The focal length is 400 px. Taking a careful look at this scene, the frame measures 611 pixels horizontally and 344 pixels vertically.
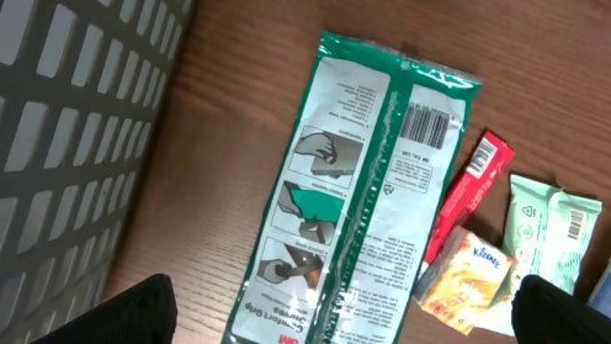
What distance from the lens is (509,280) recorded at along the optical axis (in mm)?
315

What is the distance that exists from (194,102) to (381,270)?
0.21 m

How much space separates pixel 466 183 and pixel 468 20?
5.65 inches

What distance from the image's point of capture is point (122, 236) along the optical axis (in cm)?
34.6

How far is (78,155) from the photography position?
0.646 ft

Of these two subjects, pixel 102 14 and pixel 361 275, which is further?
pixel 361 275

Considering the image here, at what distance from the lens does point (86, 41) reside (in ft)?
0.56

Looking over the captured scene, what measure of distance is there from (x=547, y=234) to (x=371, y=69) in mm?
199

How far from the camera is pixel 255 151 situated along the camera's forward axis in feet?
1.12

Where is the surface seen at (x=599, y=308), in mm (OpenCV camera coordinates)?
(239, 112, 306)

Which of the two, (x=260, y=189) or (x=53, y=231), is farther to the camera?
(x=260, y=189)

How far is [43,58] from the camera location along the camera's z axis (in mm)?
147

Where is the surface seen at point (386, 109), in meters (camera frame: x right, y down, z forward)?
(0.066, -0.051, 0.320)

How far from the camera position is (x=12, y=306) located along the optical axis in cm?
18.4

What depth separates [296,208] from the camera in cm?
32.4

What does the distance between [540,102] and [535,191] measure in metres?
0.08

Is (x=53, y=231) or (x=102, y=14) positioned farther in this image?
(x=53, y=231)
